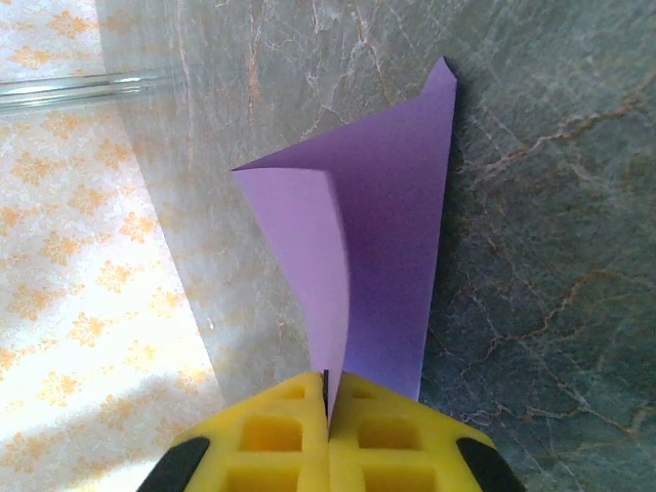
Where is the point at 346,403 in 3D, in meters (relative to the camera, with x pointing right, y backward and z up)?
(0.003, -0.075, -0.030)

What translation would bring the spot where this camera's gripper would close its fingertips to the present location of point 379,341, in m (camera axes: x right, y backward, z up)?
(0.013, -0.021, 0.007)

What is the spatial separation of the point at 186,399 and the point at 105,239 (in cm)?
30.5

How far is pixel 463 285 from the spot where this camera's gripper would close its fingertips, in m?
0.044

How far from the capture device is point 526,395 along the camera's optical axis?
10.0cm

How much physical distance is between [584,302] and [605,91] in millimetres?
40

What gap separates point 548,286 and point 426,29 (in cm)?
6.4

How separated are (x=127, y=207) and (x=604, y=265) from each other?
753 mm

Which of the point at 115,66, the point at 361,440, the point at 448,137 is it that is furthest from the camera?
the point at 115,66

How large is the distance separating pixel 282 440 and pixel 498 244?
0.063m

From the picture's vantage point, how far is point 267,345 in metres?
0.306

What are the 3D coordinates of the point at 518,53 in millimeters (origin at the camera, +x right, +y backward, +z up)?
(36, -76, 36)

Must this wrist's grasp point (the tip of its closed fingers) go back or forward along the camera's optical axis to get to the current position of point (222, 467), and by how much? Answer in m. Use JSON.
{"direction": "back", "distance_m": 0.036}

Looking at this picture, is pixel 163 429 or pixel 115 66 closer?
pixel 115 66

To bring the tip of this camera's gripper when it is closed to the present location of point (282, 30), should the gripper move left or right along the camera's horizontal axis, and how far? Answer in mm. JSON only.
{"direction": "left", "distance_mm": 19}

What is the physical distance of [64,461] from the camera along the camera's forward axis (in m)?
0.595

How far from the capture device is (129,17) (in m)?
0.366

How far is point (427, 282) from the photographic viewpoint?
0.358 feet

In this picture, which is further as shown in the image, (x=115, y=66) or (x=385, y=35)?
(x=115, y=66)

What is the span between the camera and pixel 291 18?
0.455ft

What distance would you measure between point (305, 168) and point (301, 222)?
0.059ft

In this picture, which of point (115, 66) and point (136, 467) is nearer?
point (115, 66)

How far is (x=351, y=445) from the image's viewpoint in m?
0.062

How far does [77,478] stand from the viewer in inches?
23.56

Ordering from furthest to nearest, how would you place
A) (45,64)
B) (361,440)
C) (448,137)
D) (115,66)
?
(45,64) → (115,66) → (448,137) → (361,440)

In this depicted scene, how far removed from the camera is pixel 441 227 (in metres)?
0.108

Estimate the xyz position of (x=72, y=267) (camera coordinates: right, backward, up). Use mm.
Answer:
(-423, -647, -40)
